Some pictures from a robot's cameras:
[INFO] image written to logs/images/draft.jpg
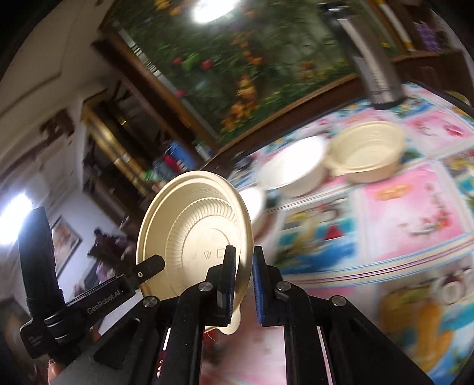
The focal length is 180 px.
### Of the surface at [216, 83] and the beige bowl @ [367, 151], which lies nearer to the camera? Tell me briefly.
That would be the beige bowl @ [367, 151].

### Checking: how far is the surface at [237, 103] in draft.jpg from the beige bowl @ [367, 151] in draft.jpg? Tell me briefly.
My estimate is 1242 millimetres.

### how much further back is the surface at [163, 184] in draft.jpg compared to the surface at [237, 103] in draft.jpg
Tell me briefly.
Looks like 704 millimetres.

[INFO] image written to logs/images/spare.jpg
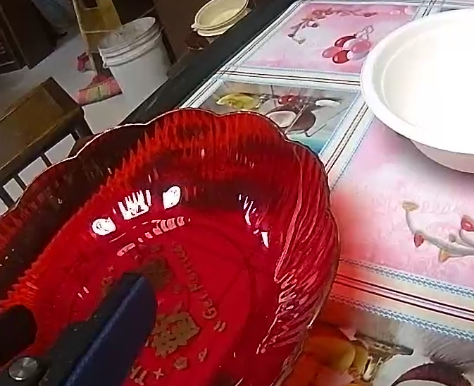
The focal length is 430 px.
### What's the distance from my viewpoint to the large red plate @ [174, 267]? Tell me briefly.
Maybe 228 millimetres.

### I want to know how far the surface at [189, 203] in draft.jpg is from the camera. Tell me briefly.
Looks like 198 millimetres.

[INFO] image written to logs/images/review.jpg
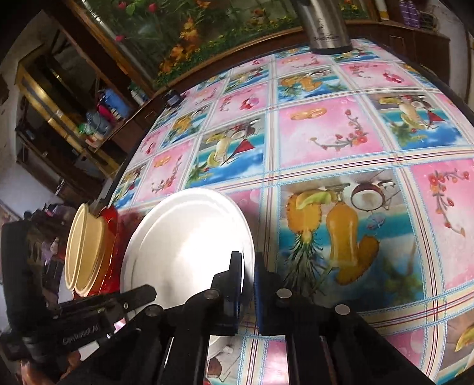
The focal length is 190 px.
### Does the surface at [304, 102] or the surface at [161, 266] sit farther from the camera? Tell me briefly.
The surface at [304, 102] is more distant.

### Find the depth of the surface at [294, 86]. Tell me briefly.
The surface at [294, 86] sits about 310 millimetres away.

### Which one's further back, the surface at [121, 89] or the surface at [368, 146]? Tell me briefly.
The surface at [121, 89], I'd say.

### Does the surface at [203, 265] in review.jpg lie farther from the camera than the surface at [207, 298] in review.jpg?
yes

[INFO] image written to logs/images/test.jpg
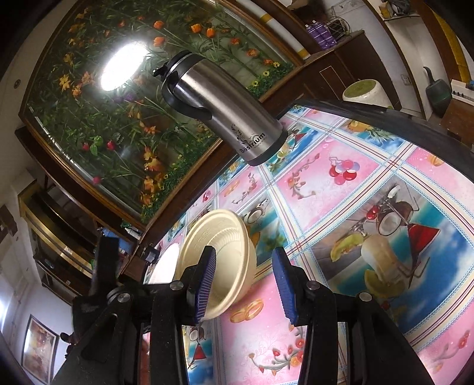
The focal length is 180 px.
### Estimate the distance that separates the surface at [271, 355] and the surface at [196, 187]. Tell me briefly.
The distance is about 1239 millimetres.

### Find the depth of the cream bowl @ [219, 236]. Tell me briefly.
276 millimetres or so.

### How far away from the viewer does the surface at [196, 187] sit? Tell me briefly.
1285 millimetres, roughly.

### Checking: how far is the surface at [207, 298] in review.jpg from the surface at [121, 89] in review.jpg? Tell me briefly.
Estimated: 1847 millimetres.

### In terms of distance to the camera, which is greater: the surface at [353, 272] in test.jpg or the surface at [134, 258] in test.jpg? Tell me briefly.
the surface at [134, 258] in test.jpg

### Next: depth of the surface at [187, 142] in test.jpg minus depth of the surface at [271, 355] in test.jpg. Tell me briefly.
1077 millimetres more distance.

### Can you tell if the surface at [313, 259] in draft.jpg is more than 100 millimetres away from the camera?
yes

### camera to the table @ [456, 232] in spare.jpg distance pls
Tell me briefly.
It's about 183 millimetres away.

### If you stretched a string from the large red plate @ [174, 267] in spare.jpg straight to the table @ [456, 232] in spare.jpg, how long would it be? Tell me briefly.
Close to 143 millimetres.

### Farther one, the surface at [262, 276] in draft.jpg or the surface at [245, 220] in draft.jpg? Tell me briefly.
Looks like the surface at [245, 220] in draft.jpg.

